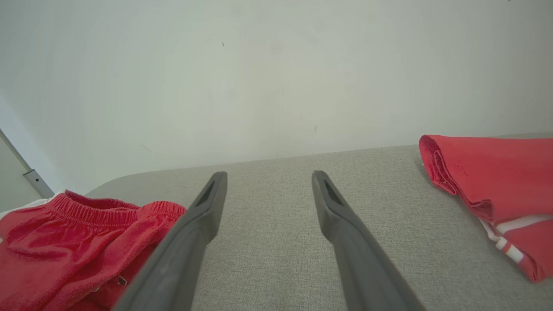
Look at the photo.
depth at the spot at pixel (89, 229): 7.7 in.
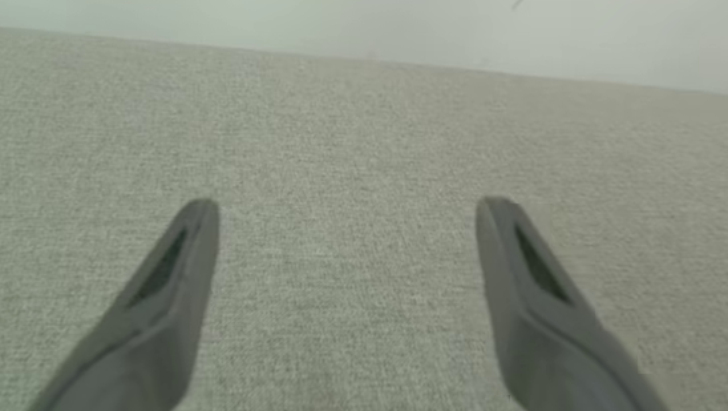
depth at the spot at pixel (586, 97): 14.9 in.
